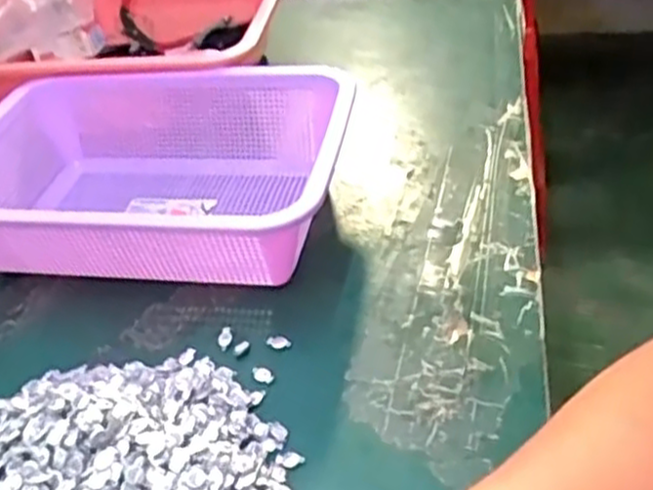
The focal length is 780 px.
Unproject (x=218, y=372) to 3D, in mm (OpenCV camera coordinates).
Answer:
(-60, 70, 427)

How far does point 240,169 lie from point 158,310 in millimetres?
150

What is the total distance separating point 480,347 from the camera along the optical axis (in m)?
0.432

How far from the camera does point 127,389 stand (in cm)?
39.0

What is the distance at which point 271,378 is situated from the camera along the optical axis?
426 millimetres

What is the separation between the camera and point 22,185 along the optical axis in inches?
22.68

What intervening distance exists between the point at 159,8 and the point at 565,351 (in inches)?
36.83

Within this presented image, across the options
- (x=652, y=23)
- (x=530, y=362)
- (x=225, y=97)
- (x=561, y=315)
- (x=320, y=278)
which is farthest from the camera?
(x=652, y=23)

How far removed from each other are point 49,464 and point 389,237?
0.253 metres

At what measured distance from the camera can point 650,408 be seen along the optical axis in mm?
283

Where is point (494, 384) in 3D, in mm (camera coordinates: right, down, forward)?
(88, 73, 412)

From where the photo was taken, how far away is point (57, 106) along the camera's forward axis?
1.926 ft

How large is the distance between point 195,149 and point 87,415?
10.53 inches

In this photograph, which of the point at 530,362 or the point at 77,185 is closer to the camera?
the point at 530,362

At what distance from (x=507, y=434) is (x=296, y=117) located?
272 millimetres

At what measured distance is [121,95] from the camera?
0.582 m

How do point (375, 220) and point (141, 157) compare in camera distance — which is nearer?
point (375, 220)

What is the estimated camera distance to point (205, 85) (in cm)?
56.8

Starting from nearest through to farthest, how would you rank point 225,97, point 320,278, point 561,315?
point 320,278
point 225,97
point 561,315

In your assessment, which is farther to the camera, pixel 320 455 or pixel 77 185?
pixel 77 185

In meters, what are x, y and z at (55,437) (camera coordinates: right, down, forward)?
(-0.128, 0.091, 0.362)

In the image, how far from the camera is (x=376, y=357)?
1.415 feet

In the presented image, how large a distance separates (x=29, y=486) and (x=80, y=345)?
4.72 inches
